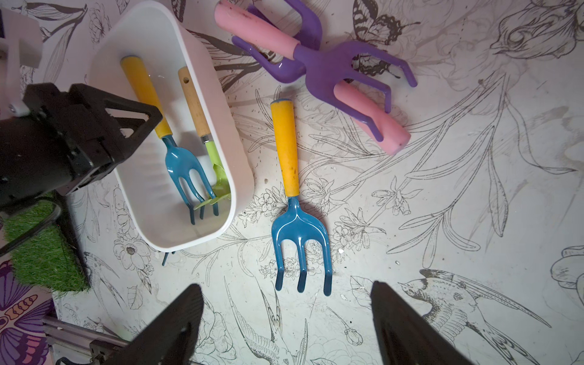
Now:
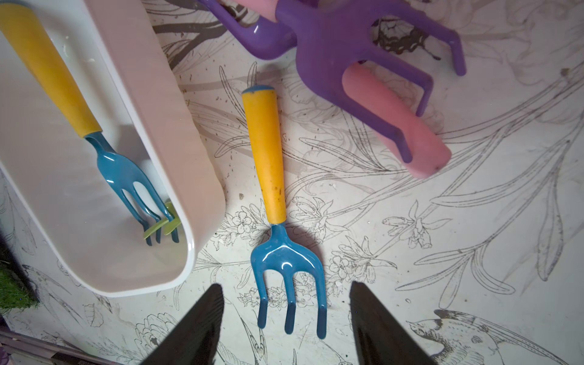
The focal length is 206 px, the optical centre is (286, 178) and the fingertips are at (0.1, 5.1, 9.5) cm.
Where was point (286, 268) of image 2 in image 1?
[299, 238]
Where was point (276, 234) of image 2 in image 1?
[292, 208]
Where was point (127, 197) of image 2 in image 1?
[181, 184]
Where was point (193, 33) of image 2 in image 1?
[239, 69]
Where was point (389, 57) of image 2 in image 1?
[365, 76]
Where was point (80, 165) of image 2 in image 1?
[151, 161]
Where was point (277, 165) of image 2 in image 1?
[293, 151]
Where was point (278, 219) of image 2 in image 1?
[293, 192]
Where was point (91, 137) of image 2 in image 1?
[165, 137]
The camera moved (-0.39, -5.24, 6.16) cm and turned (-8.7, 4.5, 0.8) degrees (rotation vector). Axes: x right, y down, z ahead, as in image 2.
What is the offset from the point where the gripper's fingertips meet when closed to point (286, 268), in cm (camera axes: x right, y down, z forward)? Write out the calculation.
In image 1: (299, 238)
Lens distortion: small
Without the rotation = (299, 238) rotated by (8.7, -4.5, -0.8) degrees = (283, 205)
Parallax in y = 205 - 268 = -63 px
Pixels from centre = 205 - 178 = 27 px
Depth = (focal length * move down - pixels from centre * move ahead) / parallax = (206 * (-5.24) - 27 * 6.16) / (-63) = (-1079.44 - 166.32) / (-63) = -1245.76 / (-63) = 19.8 cm
Right of the camera ~ -0.1 cm
Down from the camera ~ 8.0 cm
Offset = (right, down, depth) - fingertips = (-0.1, 8.0, 19.8) - (0.1, 5.1, 9.5) = (-0.2, 2.9, 10.3) cm
Would closing now pinch that exact spot? no
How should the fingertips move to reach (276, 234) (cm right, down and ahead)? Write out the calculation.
In image 1: (292, 208)
Lens distortion: small
Without the rotation = (292, 208) rotated by (8.7, -4.5, -0.8) degrees = (276, 177)
Parallax in y = 177 - 234 = -57 px
Pixels from centre = 177 - 178 = -1 px
Depth = (focal length * move down - pixels from centre * move ahead) / parallax = (206 * (-5.24) - (-1) * 6.16) / (-57) = (-1079.44 - (-6.16)) / (-57) = -1073.28 / (-57) = 18.8 cm
Right of the camera ~ -0.9 cm
Down from the camera ~ 4.7 cm
Offset = (right, down, depth) - fingertips = (-0.9, 4.7, 18.8) - (0.1, 5.1, 9.5) = (-1.0, -0.4, 9.3) cm
Would closing now pinch that exact spot? no
